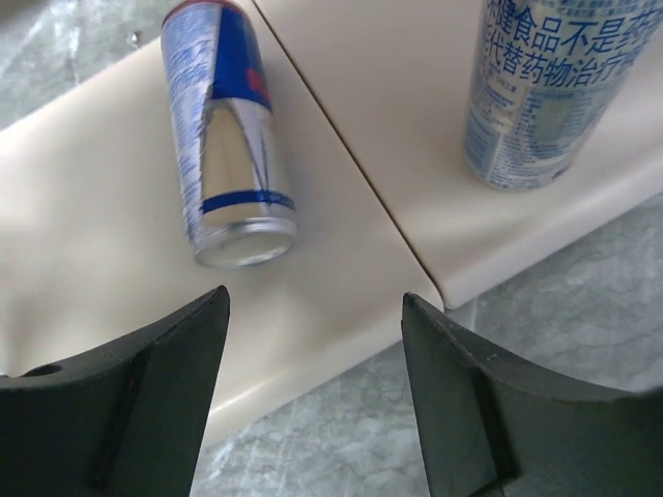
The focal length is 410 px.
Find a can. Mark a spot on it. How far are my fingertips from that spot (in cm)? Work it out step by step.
Where the fingertips would meet: pixel (313, 299), depth ~ 14.9 cm
Can: pixel (240, 216), depth ~ 16.3 cm
Forward = object depth - fingertip depth = 16.3 - 14.9 = 1.4 cm
Right of the fingertips ~ -3.0 cm
Down from the fingertips ~ -3.1 cm
Total distance = sqrt(forward**2 + right**2 + down**2) = sqrt(1.4**2 + (-3.0)**2 + (-3.1)**2) = 4.5 cm
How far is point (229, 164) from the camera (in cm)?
16.9
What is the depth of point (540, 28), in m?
0.11
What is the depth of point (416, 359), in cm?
11.9
